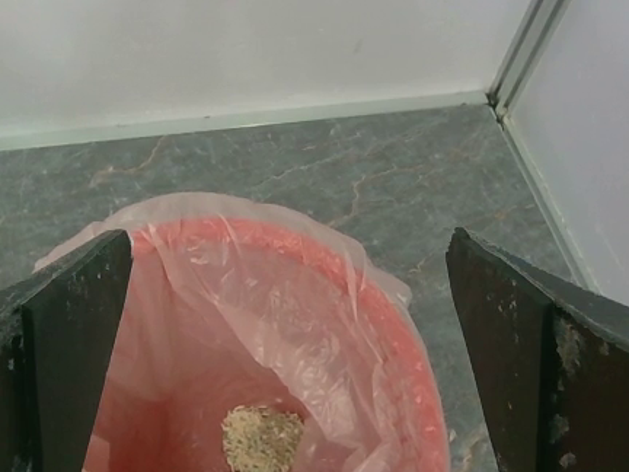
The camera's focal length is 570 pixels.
What's the distance from my viewpoint to the translucent pink bag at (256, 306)?
about 37.7 centimeters
Q: lateral offset of the translucent pink bag from the end effector's fingertips.
left: 2.1 centimeters
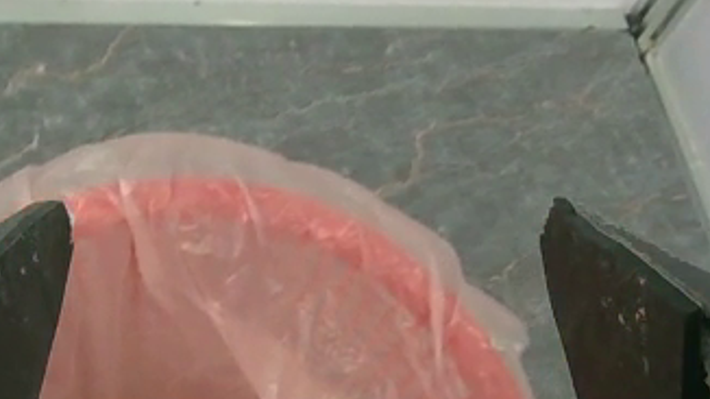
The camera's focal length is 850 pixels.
What's the distance from my viewpoint to the translucent pink bag at (262, 315)?
about 35.1 centimeters
Q: lateral offset of the translucent pink bag at (262, 315) from the end effector's fingertips.
left: 1.8 centimeters
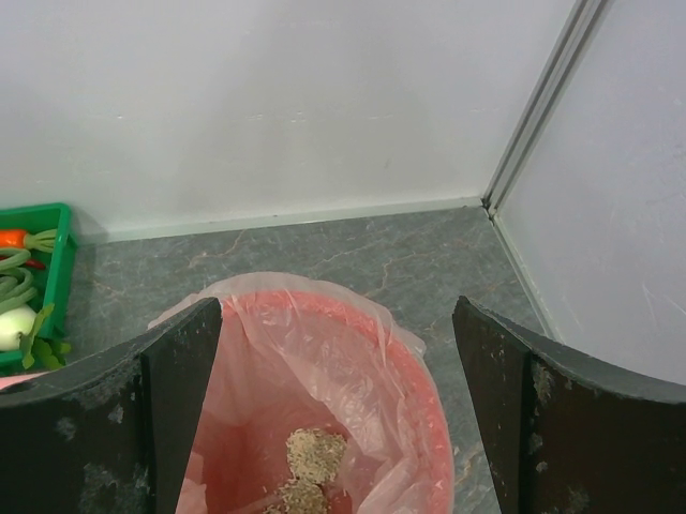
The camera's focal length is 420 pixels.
What's the distance from my viewpoint to the translucent pink bag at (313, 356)?
about 37.7 centimeters
Q: lateral offset of the translucent pink bag from the end effector's fingertips.
left: 2.1 centimeters
